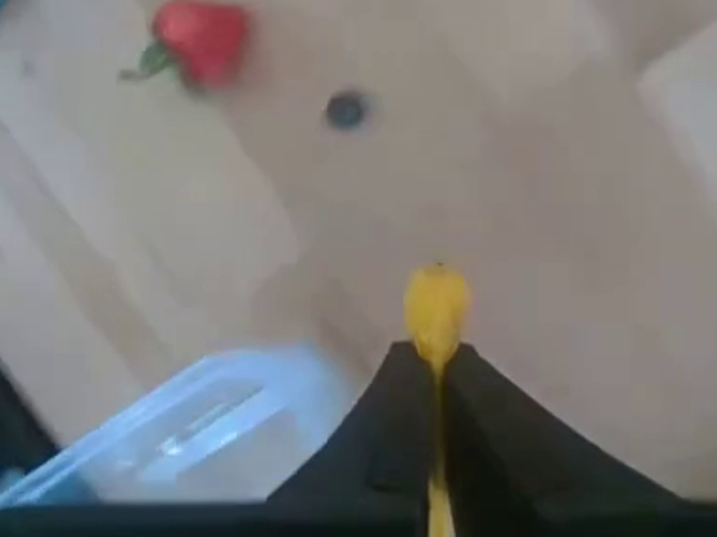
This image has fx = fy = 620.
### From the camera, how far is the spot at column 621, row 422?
Along the camera's viewing axis, the spot at column 621, row 422 is 0.244 meters out.

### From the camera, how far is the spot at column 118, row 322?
Along the camera's viewing axis, the spot at column 118, row 322 is 0.310 meters out.

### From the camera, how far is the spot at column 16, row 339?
Along the camera's viewing axis, the spot at column 16, row 339 is 0.332 meters out.

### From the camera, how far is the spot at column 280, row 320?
Along the camera's viewing axis, the spot at column 280, row 320 is 0.282 meters out.

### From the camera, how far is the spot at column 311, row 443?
Along the camera's viewing axis, the spot at column 311, row 443 is 0.292 meters out.

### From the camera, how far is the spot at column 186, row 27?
Along the camera's viewing axis, the spot at column 186, row 27 is 0.237 meters out.

